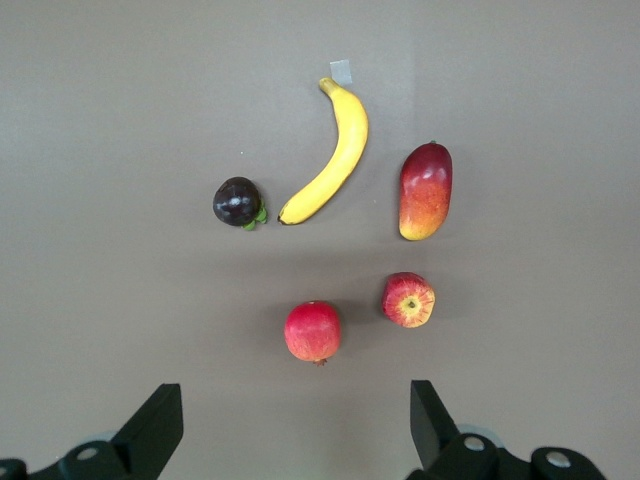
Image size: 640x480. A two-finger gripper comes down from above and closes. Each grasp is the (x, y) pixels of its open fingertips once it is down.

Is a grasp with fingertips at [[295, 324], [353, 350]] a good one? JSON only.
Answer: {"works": false, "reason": "finger_hits_object"}

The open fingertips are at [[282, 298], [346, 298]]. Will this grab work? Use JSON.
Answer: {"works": false, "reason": "misses"}

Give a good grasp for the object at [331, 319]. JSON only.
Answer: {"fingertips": [[280, 324], [345, 333]]}

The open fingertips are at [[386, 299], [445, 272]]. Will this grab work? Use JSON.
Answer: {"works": false, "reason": "finger_hits_object"}

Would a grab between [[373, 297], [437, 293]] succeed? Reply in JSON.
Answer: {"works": true}

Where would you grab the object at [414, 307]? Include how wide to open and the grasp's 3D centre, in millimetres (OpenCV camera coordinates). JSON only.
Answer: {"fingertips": [[375, 310], [437, 282]], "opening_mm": 88, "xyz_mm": [109, 69, 510]}

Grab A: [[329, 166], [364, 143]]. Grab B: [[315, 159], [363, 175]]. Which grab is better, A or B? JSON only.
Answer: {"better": "B", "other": "too_narrow"}

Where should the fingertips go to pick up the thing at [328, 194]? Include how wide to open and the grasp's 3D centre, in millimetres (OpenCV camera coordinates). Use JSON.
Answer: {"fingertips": [[320, 157], [363, 171]], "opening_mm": 57, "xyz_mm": [24, -103, 501]}

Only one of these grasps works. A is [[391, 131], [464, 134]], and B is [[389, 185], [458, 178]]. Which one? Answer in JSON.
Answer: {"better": "B", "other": "slips"}

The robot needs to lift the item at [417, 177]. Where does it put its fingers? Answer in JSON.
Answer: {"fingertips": [[391, 190], [455, 191]]}

